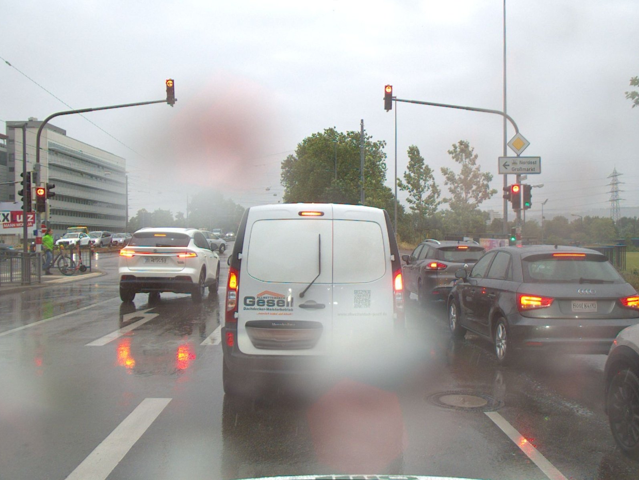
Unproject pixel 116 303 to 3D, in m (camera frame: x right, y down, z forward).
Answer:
(-4.44, 1.32, 14.22)

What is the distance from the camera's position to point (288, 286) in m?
5.77

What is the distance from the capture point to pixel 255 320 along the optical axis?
5738 millimetres

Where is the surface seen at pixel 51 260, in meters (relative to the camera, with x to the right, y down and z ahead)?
(-9.68, 0.70, 23.50)

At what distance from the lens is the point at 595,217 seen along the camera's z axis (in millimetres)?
22319

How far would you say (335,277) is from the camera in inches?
226

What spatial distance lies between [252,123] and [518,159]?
19.1 m

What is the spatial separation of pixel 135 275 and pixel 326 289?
30.7ft

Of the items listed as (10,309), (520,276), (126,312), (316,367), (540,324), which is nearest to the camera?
(316,367)

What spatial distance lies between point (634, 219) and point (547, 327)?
16.8 metres

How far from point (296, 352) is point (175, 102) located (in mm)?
18498

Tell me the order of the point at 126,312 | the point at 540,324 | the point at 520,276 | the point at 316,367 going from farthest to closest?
the point at 126,312 > the point at 520,276 > the point at 540,324 > the point at 316,367

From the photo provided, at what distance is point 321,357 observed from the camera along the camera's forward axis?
571cm

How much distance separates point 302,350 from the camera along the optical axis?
5703 millimetres

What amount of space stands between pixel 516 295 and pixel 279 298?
3.22 metres

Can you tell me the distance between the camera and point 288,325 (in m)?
5.73

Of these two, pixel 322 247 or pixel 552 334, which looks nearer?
pixel 322 247

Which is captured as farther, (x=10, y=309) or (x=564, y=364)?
(x=10, y=309)

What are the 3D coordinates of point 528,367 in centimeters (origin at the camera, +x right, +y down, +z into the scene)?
(237, 137, 727)

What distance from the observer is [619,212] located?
867 inches

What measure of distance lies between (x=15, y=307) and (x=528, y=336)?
50.7 feet

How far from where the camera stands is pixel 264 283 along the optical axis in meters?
5.74

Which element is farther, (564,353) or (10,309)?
(10,309)
